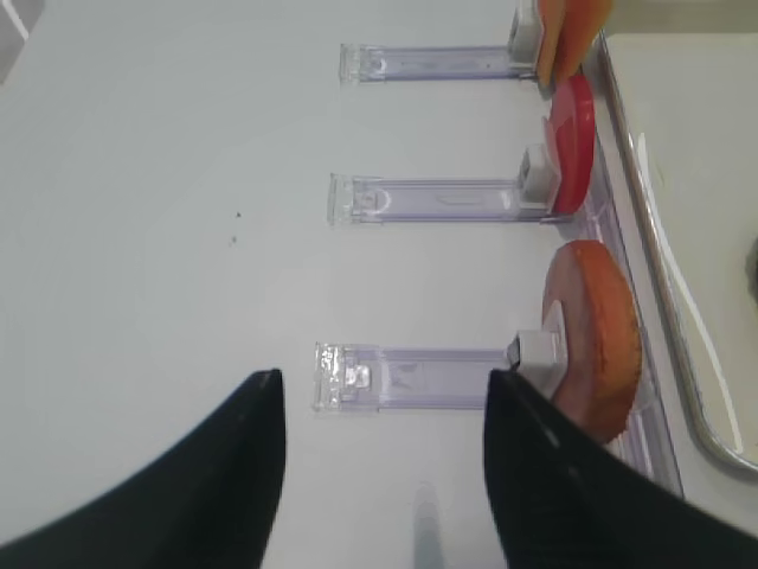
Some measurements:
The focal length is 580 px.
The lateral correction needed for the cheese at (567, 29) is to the right.
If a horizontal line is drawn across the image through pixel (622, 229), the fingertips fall below it.
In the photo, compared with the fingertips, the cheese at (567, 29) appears higher.
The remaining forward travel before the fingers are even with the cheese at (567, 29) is 0.321 metres.
